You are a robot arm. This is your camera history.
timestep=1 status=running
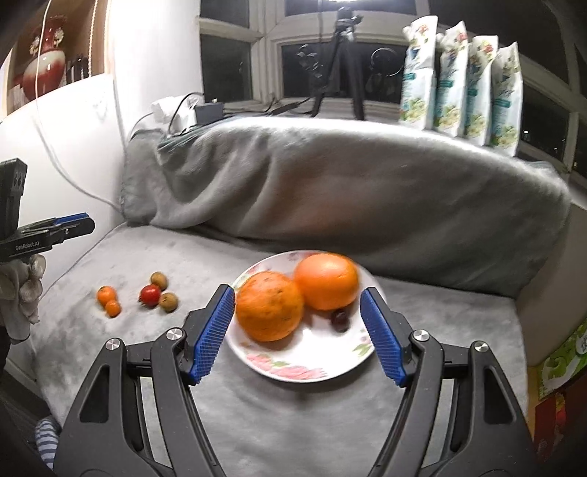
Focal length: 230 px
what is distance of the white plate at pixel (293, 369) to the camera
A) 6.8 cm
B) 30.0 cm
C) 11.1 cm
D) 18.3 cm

D

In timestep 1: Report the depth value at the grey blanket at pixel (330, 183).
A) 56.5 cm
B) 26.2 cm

B

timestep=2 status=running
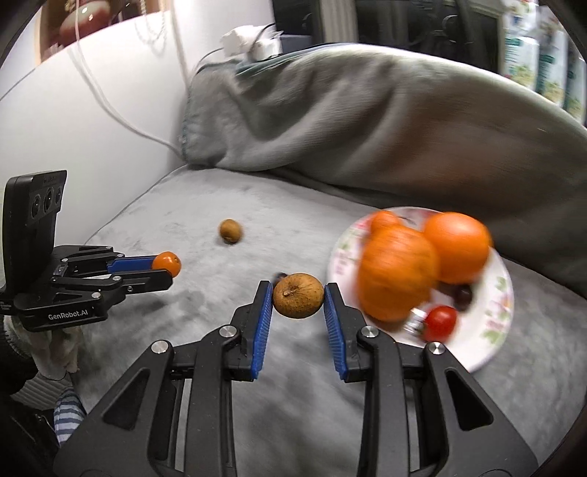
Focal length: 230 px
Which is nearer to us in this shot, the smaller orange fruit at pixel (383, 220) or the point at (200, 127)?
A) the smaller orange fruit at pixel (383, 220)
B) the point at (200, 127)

A

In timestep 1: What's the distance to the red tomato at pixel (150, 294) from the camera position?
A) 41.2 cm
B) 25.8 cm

B

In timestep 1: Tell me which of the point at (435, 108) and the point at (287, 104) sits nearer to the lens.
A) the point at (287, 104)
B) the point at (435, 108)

B

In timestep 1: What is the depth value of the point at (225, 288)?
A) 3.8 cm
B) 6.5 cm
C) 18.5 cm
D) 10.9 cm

D

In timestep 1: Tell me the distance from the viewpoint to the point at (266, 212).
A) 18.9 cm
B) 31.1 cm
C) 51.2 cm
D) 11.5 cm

B

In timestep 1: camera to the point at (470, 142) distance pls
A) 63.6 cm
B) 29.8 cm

B

